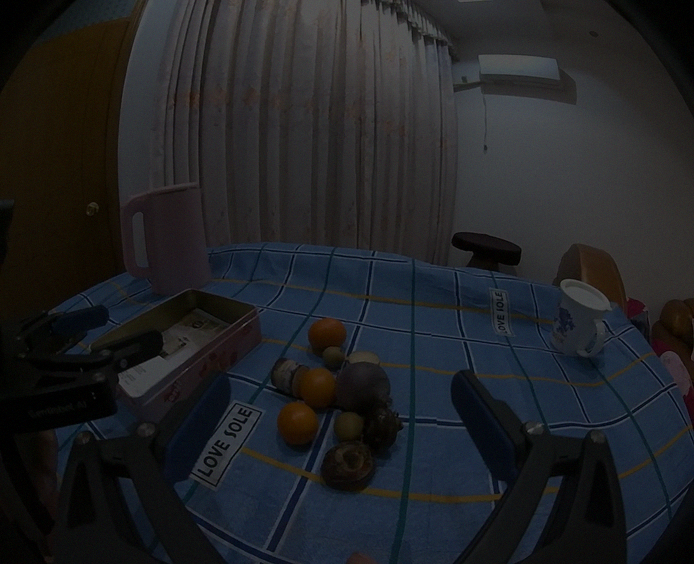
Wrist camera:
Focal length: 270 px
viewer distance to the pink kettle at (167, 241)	0.42 metres.
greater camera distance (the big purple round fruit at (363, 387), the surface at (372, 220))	The surface at (372, 220).
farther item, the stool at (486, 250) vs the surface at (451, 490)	The stool at (486, 250).
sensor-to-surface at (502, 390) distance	0.24 metres.
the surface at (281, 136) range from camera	1.14 metres.
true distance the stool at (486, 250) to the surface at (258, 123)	1.75 metres.
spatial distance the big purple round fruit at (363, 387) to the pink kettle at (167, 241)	0.44 metres.
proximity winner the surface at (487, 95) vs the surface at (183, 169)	The surface at (183, 169).
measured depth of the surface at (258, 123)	0.98 metres.
